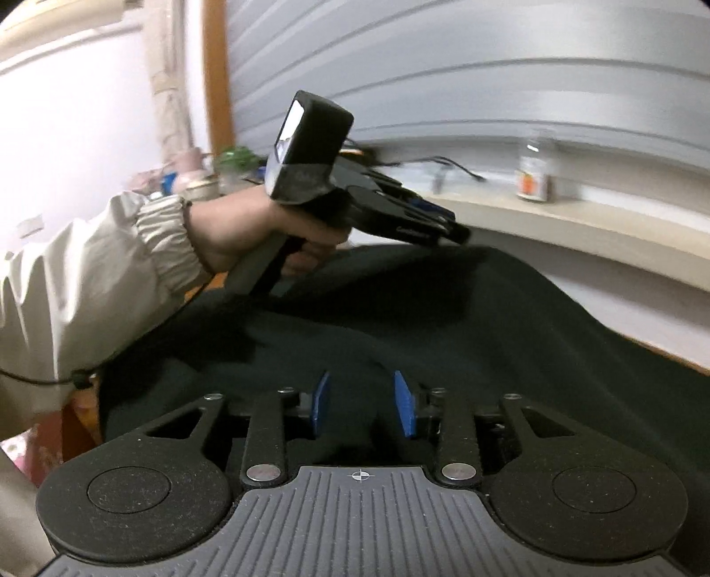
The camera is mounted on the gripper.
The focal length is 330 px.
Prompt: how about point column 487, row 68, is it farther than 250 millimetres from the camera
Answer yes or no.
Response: Yes

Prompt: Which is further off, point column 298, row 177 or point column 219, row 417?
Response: Point column 298, row 177

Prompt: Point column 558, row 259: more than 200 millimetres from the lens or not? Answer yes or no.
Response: Yes

